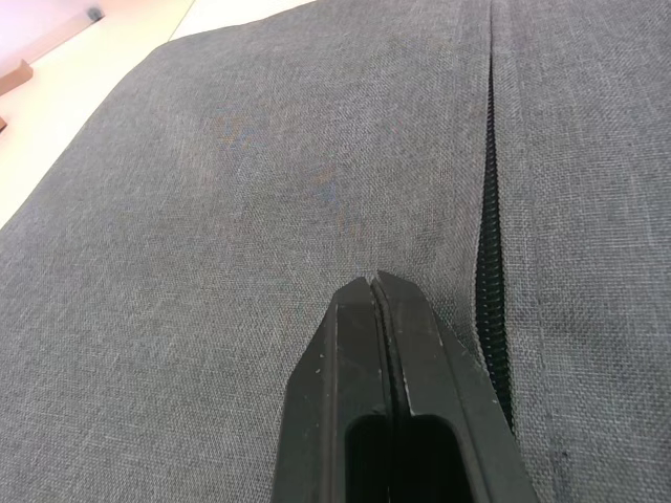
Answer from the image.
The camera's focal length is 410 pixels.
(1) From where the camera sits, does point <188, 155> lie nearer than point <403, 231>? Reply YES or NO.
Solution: NO
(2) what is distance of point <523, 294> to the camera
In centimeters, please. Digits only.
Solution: 7.8
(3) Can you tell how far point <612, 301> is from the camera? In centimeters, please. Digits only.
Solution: 8.1
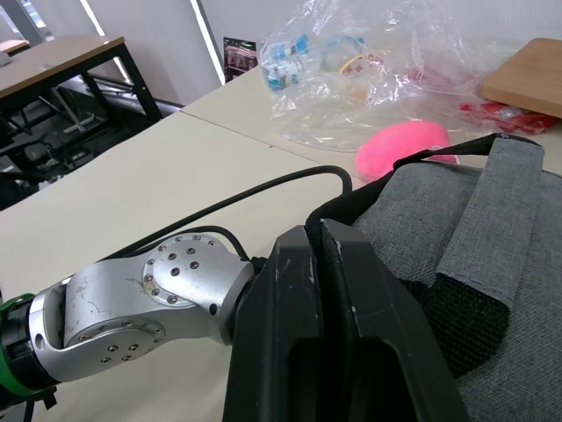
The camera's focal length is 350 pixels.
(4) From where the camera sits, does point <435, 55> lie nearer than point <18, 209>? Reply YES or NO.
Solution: YES
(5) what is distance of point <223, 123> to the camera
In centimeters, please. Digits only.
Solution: 60.9
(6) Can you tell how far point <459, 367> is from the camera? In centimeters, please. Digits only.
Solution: 8.4
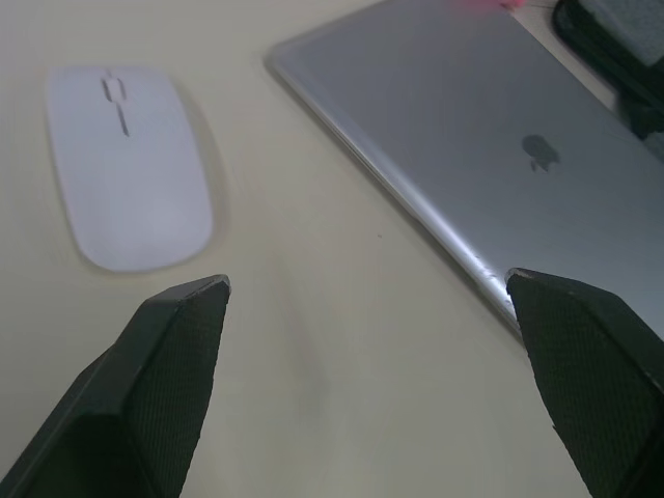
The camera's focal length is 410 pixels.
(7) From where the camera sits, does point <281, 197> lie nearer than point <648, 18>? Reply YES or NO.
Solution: YES
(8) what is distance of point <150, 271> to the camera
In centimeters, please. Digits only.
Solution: 17.3
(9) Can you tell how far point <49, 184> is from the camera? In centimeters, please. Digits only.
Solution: 18.3
